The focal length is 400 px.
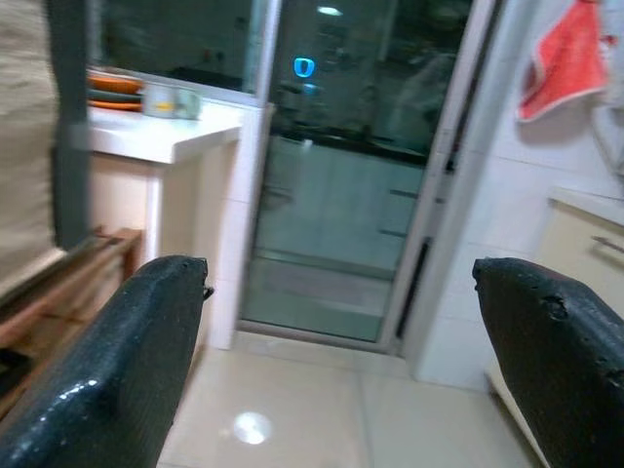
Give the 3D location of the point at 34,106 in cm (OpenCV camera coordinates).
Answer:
(-27.5, -12.0, 39.2)

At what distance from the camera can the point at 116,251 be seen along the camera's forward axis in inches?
23.78

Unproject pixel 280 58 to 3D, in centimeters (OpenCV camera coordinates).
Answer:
(-8.7, -47.4, 110.5)

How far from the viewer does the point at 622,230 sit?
34.48 inches

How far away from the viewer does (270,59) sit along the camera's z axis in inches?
41.04

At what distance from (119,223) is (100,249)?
3.95 inches

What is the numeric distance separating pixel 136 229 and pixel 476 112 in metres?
0.925

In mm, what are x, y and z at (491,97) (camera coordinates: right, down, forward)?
(482, -347, 1050)

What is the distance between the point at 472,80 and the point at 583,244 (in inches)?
20.30

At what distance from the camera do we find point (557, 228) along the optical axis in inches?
41.61

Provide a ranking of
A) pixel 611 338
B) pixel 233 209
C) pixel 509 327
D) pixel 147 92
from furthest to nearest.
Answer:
pixel 233 209 > pixel 147 92 > pixel 509 327 > pixel 611 338

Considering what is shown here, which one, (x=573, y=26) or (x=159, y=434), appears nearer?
(x=159, y=434)

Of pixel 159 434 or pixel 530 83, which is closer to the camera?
pixel 159 434

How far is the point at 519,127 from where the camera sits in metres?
1.006

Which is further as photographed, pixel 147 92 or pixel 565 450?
pixel 147 92

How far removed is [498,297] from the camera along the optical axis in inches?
3.50

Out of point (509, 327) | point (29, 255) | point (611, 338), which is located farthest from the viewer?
point (29, 255)

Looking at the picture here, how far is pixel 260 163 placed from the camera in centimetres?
115.9

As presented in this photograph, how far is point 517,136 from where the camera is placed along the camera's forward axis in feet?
3.322

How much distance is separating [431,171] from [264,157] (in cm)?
50.4

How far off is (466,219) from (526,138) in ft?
0.836

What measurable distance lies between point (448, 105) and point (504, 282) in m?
1.137

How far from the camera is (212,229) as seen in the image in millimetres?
1036
